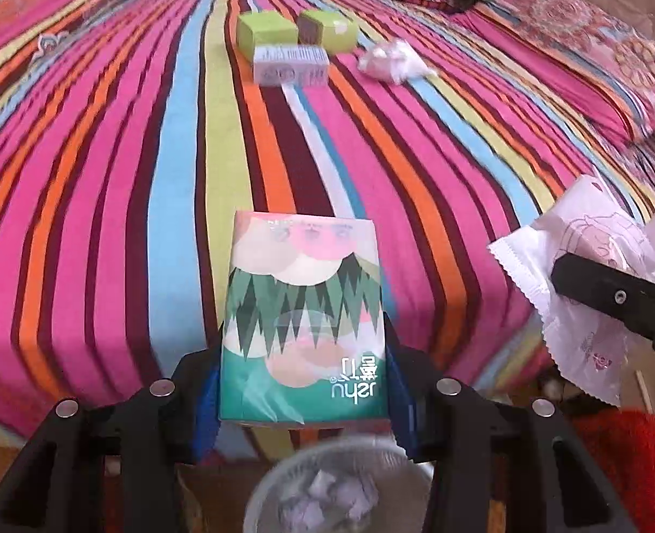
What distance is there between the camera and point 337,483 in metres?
0.444

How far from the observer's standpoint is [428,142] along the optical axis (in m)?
0.271

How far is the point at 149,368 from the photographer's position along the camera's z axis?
15.8cm

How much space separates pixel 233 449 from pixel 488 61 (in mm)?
759

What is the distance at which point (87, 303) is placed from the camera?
0.497 ft

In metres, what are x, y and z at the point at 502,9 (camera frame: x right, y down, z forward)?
(0.518, -0.711, 0.630)

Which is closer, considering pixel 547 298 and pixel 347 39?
pixel 547 298

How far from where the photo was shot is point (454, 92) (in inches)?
14.12

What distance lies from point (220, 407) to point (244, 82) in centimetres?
31.9

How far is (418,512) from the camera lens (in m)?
0.357

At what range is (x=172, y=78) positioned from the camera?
0.290 meters

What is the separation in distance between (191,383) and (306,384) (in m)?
0.030

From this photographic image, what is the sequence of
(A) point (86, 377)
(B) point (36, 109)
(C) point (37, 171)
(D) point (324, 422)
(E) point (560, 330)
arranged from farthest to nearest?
(B) point (36, 109), (C) point (37, 171), (A) point (86, 377), (E) point (560, 330), (D) point (324, 422)

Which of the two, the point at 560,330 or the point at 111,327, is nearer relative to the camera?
the point at 560,330

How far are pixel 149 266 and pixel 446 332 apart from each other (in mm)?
186

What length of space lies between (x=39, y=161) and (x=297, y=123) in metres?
0.238

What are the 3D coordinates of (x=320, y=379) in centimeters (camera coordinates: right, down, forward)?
(-0.2, 3.1, 8.7)

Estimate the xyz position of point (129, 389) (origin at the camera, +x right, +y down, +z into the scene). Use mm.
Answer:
(-115, 75, 160)

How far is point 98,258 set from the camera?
0.540 feet

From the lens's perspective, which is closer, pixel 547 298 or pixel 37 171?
pixel 547 298

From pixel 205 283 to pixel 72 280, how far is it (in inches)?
3.40

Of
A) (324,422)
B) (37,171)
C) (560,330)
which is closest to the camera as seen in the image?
(324,422)

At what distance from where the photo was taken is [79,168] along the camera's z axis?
0.198m
